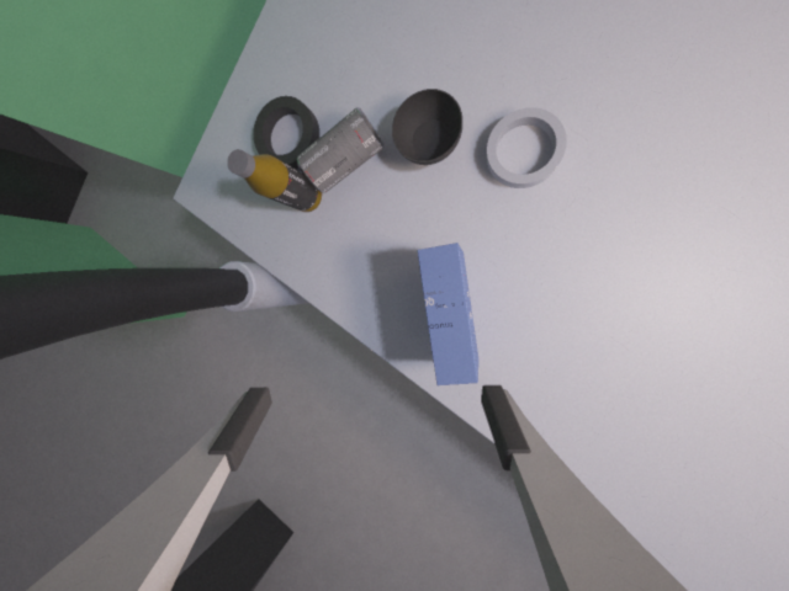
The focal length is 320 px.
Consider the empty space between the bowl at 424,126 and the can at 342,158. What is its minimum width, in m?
Roughly 0.020 metres.
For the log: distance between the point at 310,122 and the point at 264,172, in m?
Roughly 0.160 metres.
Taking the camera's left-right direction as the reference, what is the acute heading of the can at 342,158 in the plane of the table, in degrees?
Roughly 32 deg.
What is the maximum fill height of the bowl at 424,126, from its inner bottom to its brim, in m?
Roughly 0.043 metres.
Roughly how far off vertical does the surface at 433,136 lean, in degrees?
Roughly 90 deg.
